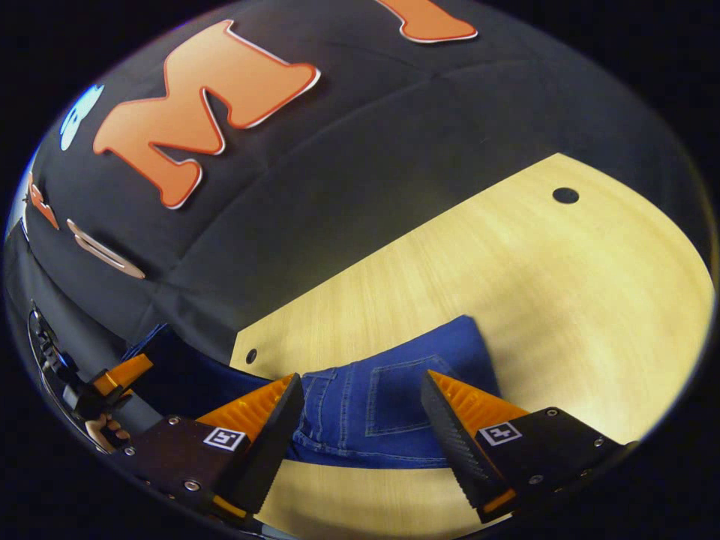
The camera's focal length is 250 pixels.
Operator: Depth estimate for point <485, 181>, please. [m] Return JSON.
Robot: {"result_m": 0.412}
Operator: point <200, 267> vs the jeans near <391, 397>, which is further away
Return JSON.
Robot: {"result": "point <200, 267>"}
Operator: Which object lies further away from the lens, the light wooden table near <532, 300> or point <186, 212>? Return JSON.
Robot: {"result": "point <186, 212>"}
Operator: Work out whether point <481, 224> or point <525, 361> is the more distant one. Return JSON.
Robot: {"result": "point <481, 224>"}
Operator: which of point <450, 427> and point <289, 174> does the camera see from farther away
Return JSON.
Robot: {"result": "point <289, 174>"}
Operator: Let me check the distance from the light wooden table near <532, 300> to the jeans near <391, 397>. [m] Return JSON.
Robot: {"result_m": 0.227}
